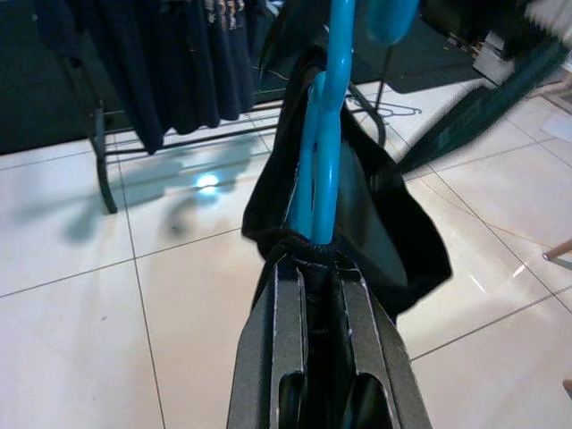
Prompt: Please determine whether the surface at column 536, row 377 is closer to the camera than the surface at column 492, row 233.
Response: yep

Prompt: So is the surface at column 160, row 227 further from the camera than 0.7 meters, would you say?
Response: yep

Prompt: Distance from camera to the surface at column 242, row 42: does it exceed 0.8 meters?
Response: yep

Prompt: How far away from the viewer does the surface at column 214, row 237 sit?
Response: approximately 1.122 meters

